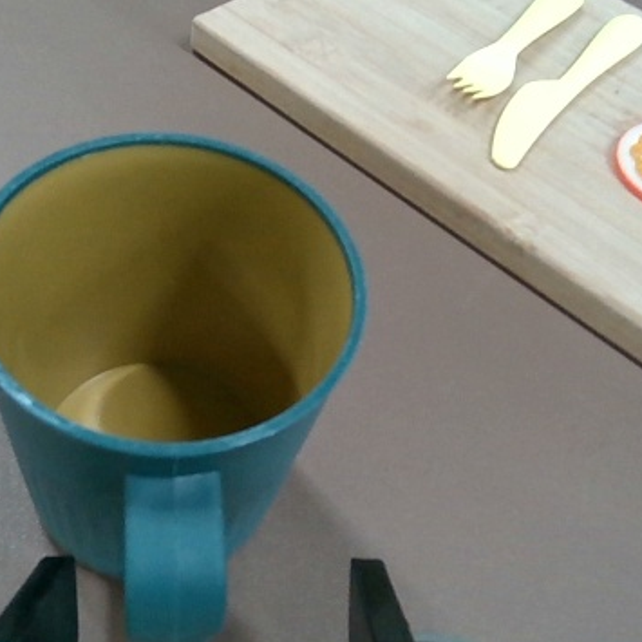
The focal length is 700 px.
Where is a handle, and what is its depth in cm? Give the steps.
Pixel: (174, 523)
Endpoints: (125, 576), (225, 576)
Span in the image = 225 - 125 = 100 px
True span ~ 1.7 cm
Depth = focal length * true span / span in the image = 700 * 1.7 / 100 = 11.9 cm
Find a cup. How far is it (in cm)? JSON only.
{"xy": [163, 290], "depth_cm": 20.0}
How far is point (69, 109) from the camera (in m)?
0.312
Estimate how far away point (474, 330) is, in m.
0.275
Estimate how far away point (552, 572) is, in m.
0.222
